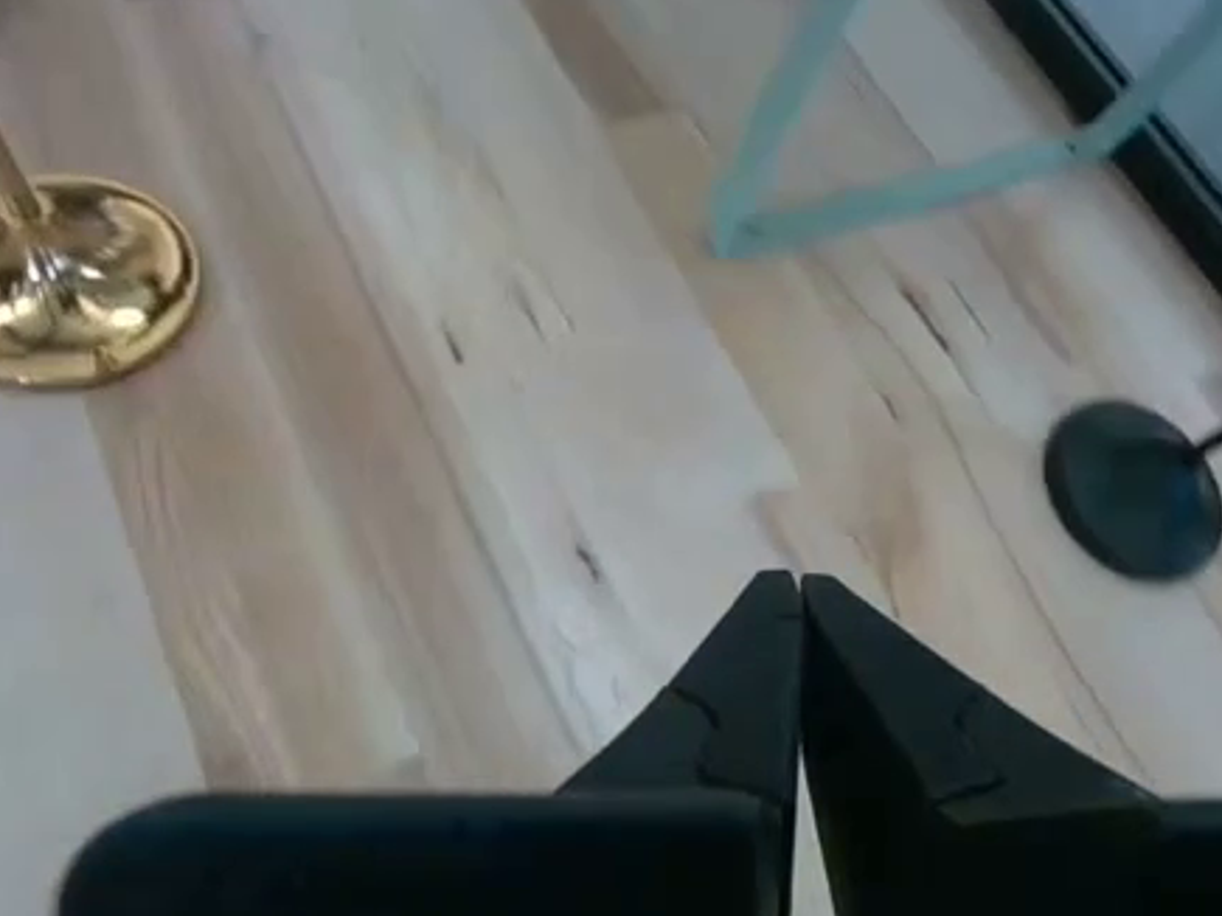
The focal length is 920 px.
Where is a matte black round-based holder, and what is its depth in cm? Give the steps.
Pixel: (1133, 481)
Edges: (1063, 420), (1206, 563)
Apparent size = √((1206 - 1063)² + (563 - 420)²) = 202 px
Actual size ≈ 6.7 cm
Depth = focal length × actual size / apparent size = 920 × 6.7 / 202 = 30.5 cm
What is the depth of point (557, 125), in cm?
32.1
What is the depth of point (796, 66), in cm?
23.9
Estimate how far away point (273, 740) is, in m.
0.21
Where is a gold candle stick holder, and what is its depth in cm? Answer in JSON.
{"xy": [51, 271], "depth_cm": 22.7}
